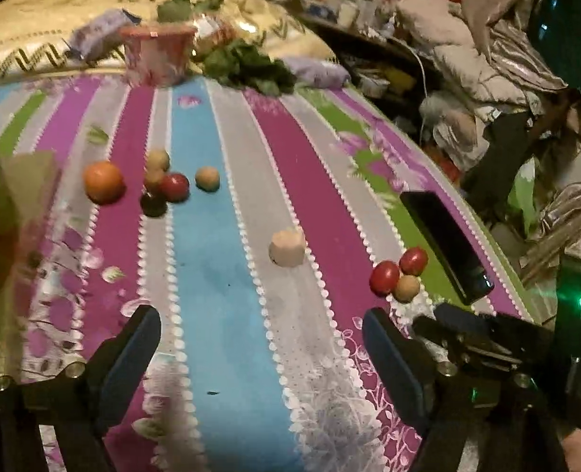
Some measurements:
Q: How long would a straight line from the pink tub at <157, 54> to the surface at <207, 276> be? (Unit: m)
A: Approximately 0.365 m
Q: Which is closer to where the photo was taken from, the orange fruit at <103, 181> or the pink tub at <157, 54>?
A: The orange fruit
Q: camera-to-surface at <387, 146> minus camera-to-surface at <207, 276>? (Unit: m)
A: Approximately 0.214 m
Q: In this image, is the surface at <252, 197> over 0.14 m away from the camera? (yes/no)
A: Yes
Q: What distance separates the surface at <16, 176> from the camera? (Unit: m)
A: Approximately 0.179 m
